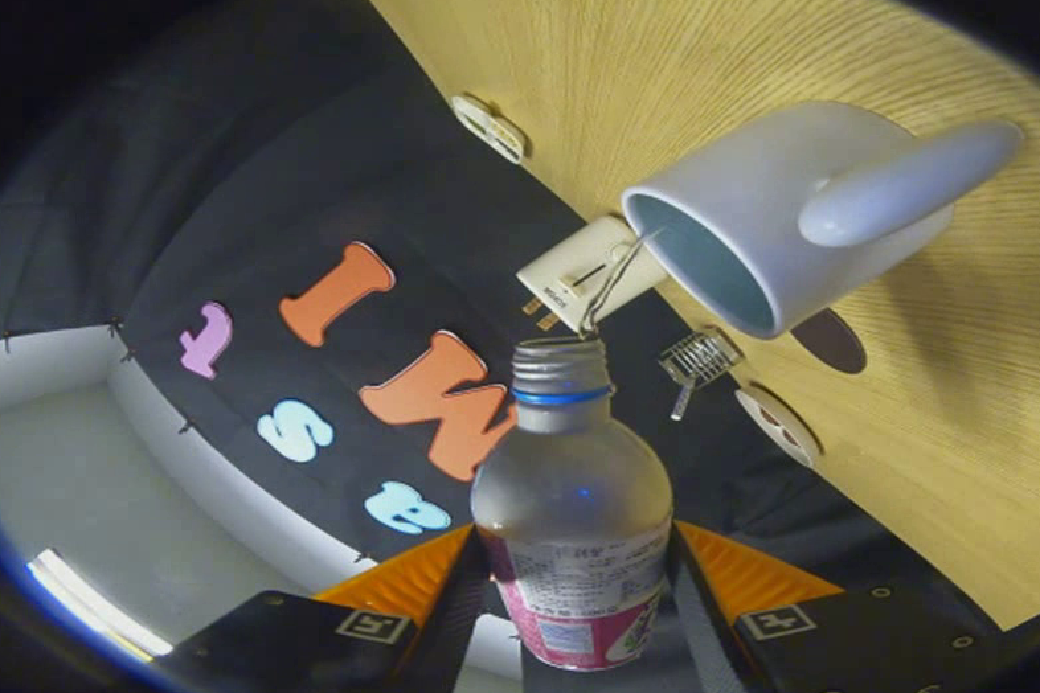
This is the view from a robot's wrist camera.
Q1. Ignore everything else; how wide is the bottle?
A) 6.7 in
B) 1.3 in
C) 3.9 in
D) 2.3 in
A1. D

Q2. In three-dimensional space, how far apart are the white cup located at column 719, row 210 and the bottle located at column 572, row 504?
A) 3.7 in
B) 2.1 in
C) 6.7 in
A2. A

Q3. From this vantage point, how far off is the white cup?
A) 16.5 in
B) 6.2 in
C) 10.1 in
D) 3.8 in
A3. D

